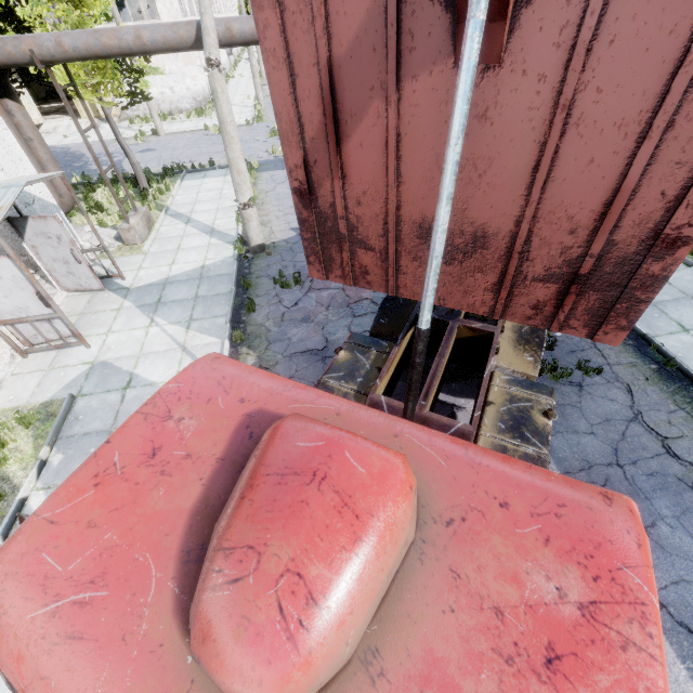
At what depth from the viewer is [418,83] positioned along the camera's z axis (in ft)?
7.46

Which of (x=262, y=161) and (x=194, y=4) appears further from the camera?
(x=194, y=4)

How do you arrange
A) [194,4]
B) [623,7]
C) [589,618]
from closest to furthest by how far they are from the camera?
[589,618], [623,7], [194,4]

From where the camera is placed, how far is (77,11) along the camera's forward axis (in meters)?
10.6

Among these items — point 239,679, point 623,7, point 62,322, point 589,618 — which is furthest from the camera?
point 62,322

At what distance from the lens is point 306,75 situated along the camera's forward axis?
8.29ft

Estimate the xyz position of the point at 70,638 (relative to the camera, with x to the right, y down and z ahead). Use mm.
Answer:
(-1101, 1165, 1384)

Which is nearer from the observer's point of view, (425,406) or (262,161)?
(425,406)

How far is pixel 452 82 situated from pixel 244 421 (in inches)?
97.0

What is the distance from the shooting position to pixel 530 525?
1535mm

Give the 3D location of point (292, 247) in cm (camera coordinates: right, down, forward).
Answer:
(-172, -319, 1114)

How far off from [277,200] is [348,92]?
12.4 meters

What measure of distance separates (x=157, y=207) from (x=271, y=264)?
24.7 ft

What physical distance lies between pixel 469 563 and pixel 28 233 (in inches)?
463

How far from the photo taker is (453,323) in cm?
559

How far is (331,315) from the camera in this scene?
8.58m

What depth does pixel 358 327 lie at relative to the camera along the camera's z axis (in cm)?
815

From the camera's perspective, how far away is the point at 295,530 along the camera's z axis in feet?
4.33

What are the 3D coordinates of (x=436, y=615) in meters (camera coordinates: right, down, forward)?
(0.35, 1.03, 1.33)

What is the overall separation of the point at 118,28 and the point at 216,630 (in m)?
12.5

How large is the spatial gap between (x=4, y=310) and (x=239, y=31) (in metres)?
8.73

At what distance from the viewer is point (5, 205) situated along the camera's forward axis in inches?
257

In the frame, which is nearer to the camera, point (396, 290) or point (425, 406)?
point (396, 290)
